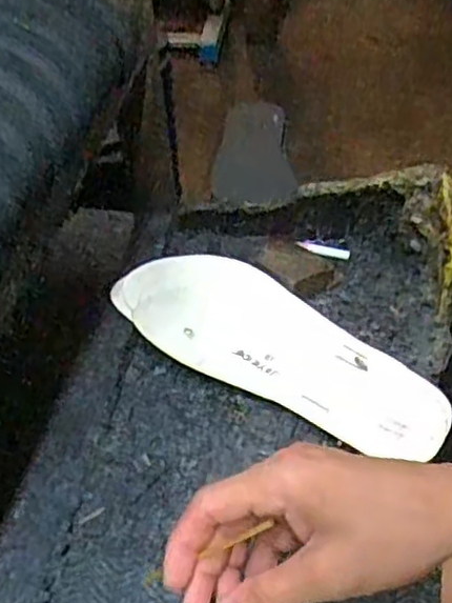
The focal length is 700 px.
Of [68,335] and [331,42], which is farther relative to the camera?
[68,335]

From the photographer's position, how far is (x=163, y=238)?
2.284ft

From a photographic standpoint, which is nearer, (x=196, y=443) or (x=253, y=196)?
(x=196, y=443)

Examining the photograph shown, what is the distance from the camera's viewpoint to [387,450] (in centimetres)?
49.9

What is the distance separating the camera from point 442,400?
51.9cm

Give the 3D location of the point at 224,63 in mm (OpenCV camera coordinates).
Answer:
(0, -182, 557)

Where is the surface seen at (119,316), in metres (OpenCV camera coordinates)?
(-0.089, 0.013, 0.599)

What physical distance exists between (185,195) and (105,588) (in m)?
0.370

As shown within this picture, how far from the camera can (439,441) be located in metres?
0.496

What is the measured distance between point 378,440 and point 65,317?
275 mm

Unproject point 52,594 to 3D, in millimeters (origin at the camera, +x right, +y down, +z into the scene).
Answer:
(-108, 181, 431)

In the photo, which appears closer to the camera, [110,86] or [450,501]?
[450,501]

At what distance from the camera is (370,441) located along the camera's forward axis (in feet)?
1.648

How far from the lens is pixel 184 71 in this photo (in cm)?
57.9

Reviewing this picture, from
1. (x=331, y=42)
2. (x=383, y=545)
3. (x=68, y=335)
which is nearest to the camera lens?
(x=383, y=545)

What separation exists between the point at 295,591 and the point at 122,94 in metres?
0.440

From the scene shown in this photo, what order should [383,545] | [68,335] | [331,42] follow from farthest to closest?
[68,335] → [331,42] → [383,545]

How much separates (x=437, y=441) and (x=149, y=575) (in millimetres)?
223

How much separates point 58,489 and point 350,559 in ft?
0.838

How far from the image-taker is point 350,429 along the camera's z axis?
0.509m

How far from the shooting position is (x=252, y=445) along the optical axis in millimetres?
513

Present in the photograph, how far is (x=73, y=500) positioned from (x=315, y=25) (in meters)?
0.369

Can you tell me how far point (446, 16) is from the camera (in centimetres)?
45.5
